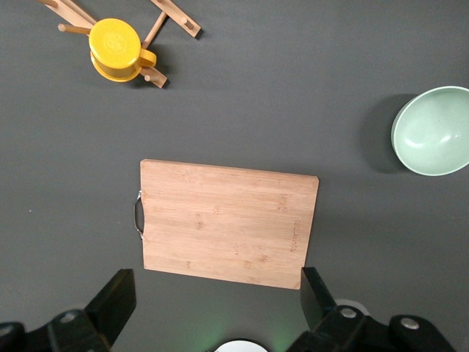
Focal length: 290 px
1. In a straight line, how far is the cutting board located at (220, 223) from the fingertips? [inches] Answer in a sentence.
The cutting board located at (220, 223) is 15.3 in away.
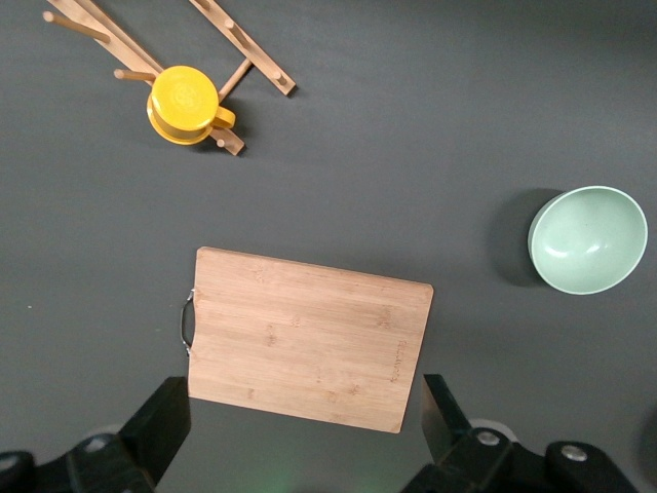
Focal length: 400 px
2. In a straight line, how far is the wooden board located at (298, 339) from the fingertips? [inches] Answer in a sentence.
The wooden board located at (298, 339) is 16.4 in away.
